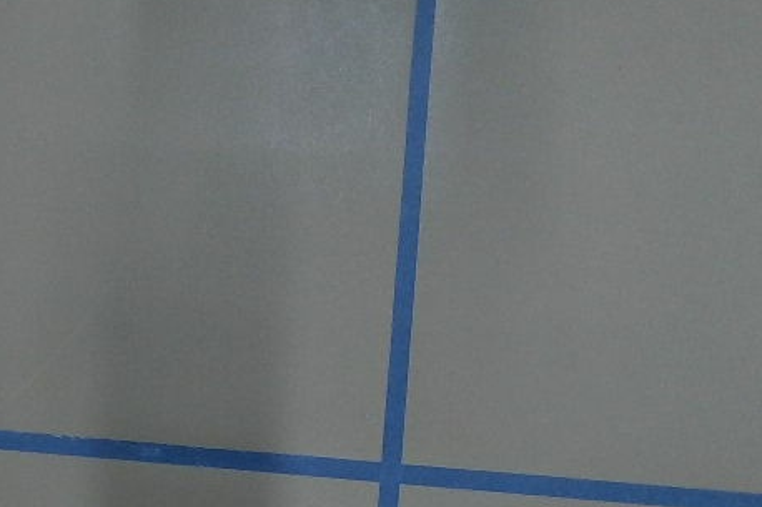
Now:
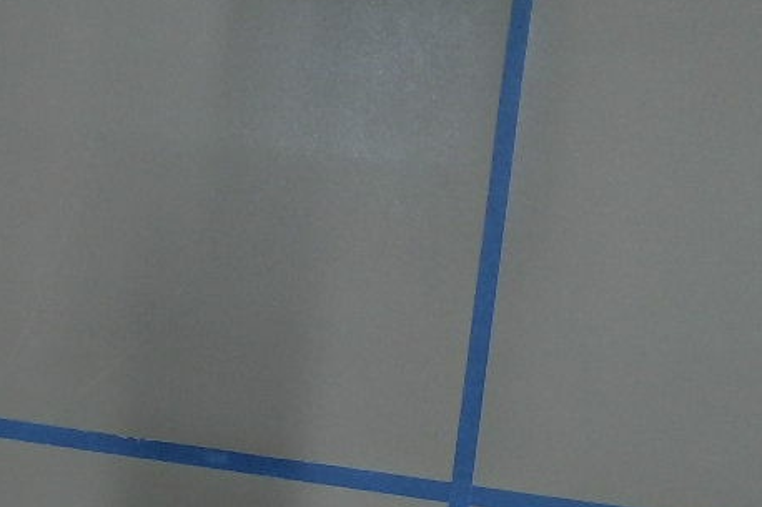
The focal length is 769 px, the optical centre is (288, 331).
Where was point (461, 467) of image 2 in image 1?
[390, 448]
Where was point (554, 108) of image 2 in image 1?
[464, 90]
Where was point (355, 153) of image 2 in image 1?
[271, 144]
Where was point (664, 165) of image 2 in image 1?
[573, 141]
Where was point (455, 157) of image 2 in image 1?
[369, 143]
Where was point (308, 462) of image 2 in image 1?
[241, 451]
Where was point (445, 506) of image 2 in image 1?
[376, 485]
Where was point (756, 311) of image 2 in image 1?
[668, 279]
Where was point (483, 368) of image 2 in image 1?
[406, 349]
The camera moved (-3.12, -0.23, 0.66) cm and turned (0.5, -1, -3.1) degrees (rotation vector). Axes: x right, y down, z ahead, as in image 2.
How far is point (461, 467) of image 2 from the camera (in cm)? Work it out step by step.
Same point in image 1: (390, 448)
Lens distortion: small
Without the rotation = (390, 448) rotated by (-0.5, 1, 3.1) degrees = (397, 461)
Shift in x = 397 - 461 = -64 px
Pixels from centre = 397 - 288 = 109 px
Depth = (focal length * move right - pixels from centre * move ahead) / shift = (769 * (-3.12) - 109 * 0.66) / (-64) = (-2399.28 - 71.94) / (-64) = -2471.22 / (-64) = 38.6 cm
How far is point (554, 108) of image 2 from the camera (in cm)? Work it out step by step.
Same point in image 1: (464, 90)
Lens distortion: small
Without the rotation = (464, 90) rotated by (-0.5, 1, 3.1) degrees = (490, 107)
Shift in x = 490 - 554 = -64 px
Pixels from centre = 490 - 288 = 202 px
Depth = (focal length * move right - pixels from centre * move ahead) / shift = (769 * (-3.12) - 202 * 0.66) / (-64) = (-2399.28 - 133.32) / (-64) = -2532.6 / (-64) = 39.6 cm
